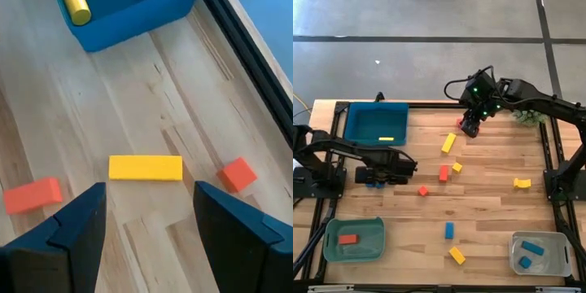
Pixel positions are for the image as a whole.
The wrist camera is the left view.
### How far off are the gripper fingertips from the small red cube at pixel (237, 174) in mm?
222 millimetres

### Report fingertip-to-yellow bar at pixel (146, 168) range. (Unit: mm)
216 millimetres

